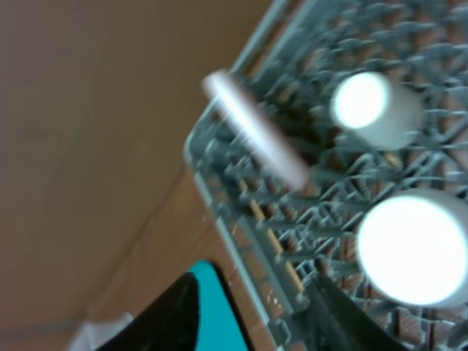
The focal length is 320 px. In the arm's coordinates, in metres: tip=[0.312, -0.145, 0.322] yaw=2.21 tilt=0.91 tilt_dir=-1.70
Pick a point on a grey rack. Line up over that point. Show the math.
Grey rack: pixel (453, 48)
Going straight down, the gripper lands at: (443, 249)
Gap right in the image ≈ 0.010 m
Gap up in the image ≈ 0.214 m
Image right, in the arm's axes = (cos(yaw), sin(yaw)) = (cos(2.21), sin(2.21)) = (-0.597, 0.803)
Image up, in the arm's axes = (-sin(yaw), cos(yaw)) = (-0.803, -0.597)
Move = gap right × image right + gap up × image up = 0.010 × (-0.597, 0.803) + 0.214 × (-0.803, -0.597) = (-0.178, -0.120) m
New position = tip + move = (0.312, -0.145) + (-0.178, -0.120) = (0.134, -0.265) m
Length of the move = √((-0.178)² + (-0.120)²) = 0.215 m
Lined up to begin with (within 0.02 m)? 0.215 ≥ 0.02, so no
